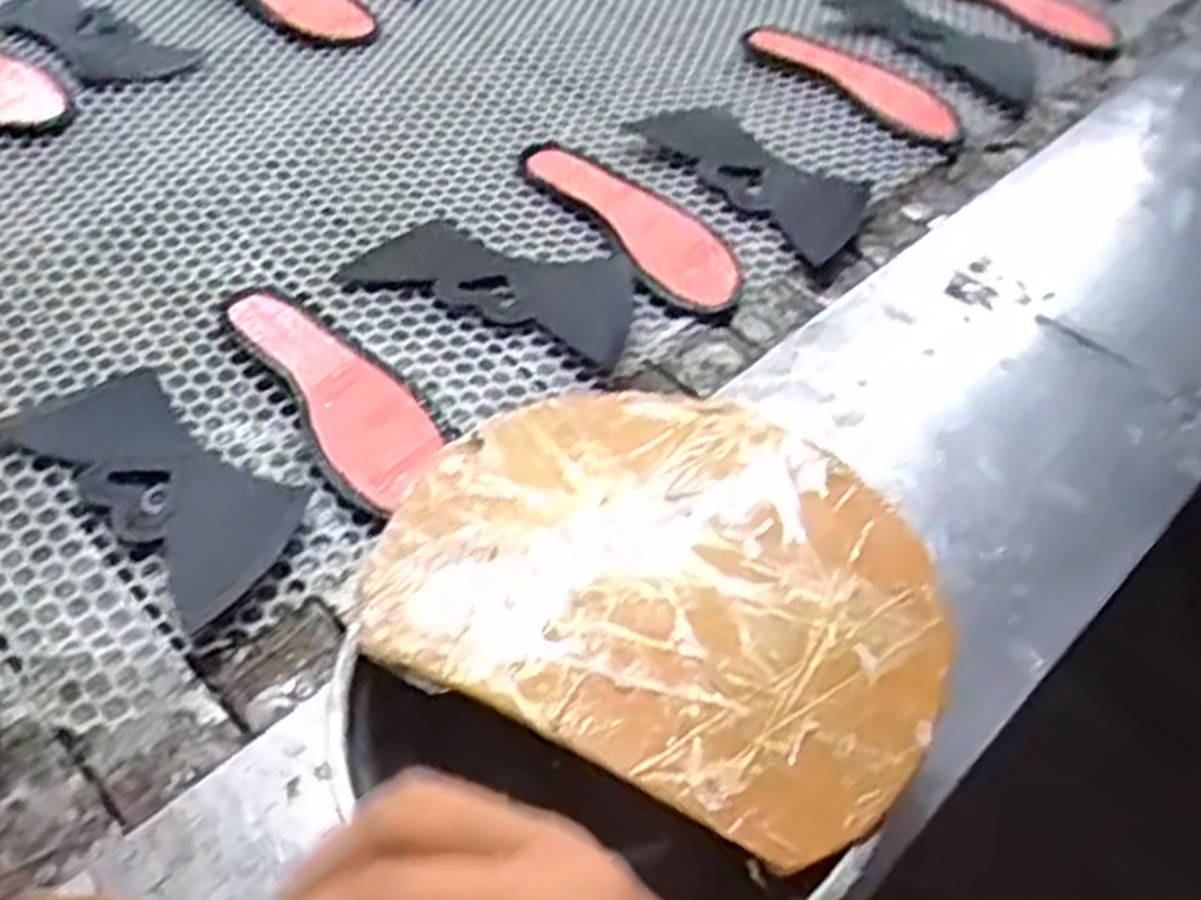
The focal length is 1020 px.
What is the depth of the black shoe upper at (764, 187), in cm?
81.1
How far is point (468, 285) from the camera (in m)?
0.70
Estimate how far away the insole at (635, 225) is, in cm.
76.8
